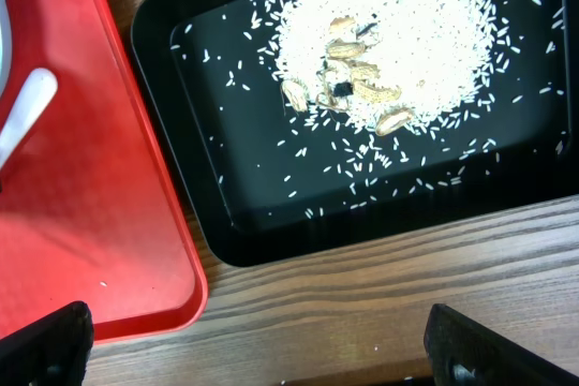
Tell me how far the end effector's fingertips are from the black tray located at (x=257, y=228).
0.185 m

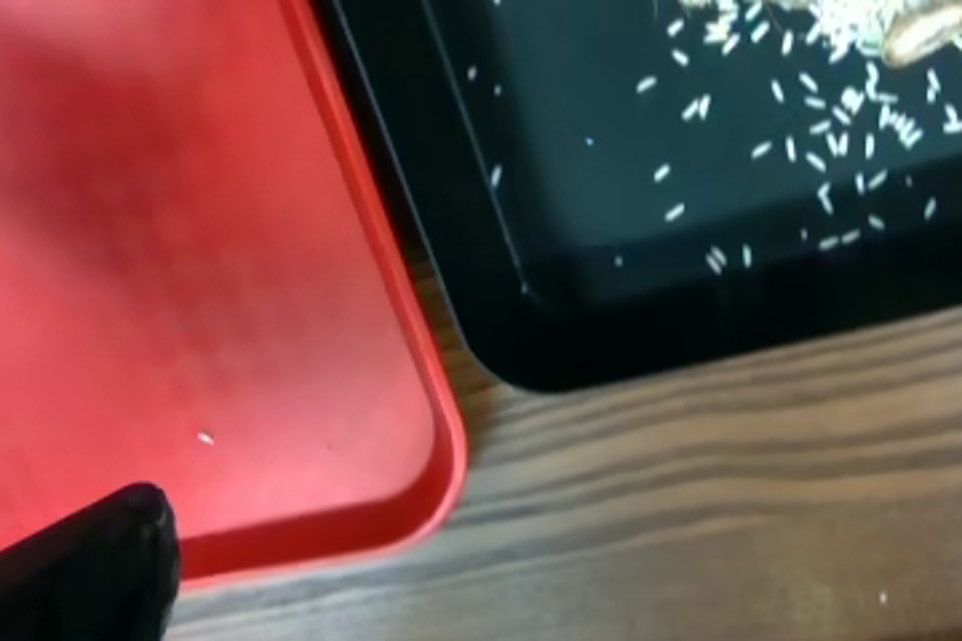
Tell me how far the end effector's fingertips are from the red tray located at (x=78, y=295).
0.275 m

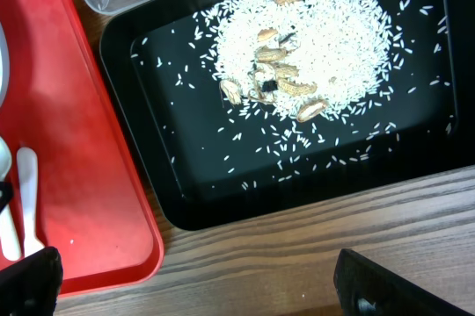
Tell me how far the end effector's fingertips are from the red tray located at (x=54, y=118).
0.244 m

